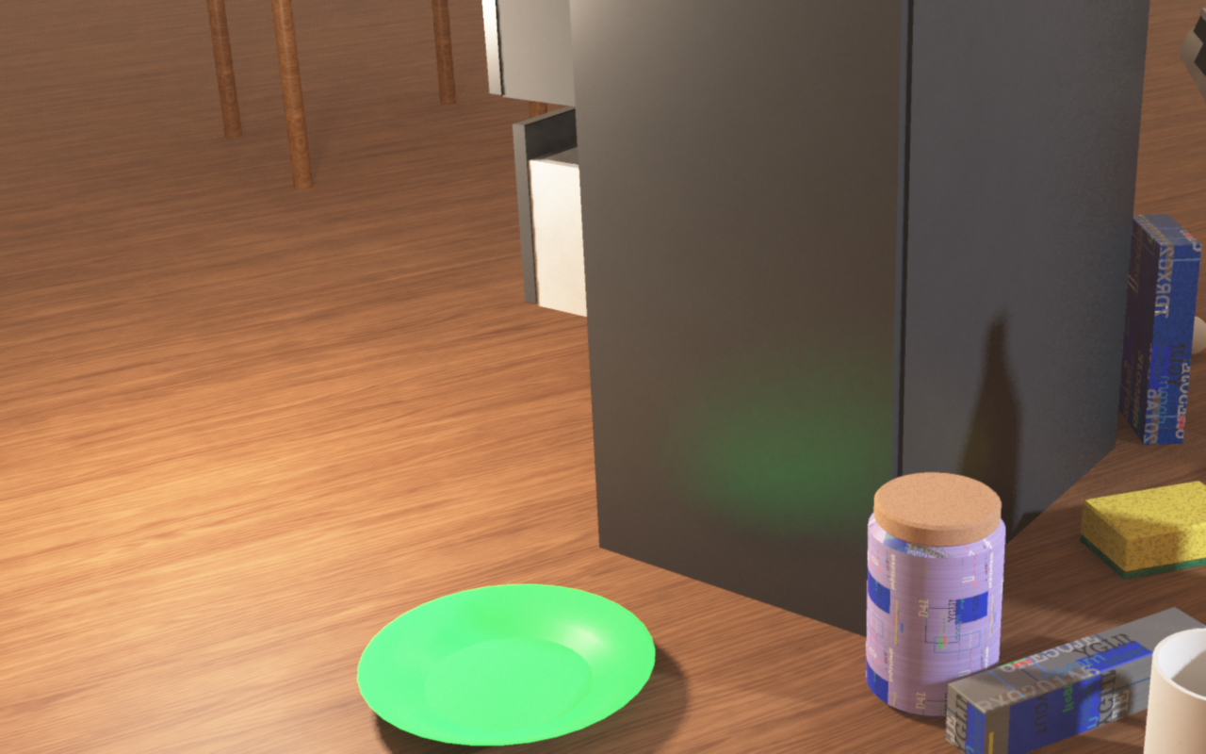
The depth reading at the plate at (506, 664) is 115.6 centimeters.
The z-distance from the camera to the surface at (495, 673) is 114.7 centimeters.
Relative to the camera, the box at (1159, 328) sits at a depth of 140.5 centimeters.
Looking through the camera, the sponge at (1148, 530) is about 122.7 centimeters away.
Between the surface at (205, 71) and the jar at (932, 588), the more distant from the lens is the surface at (205, 71).
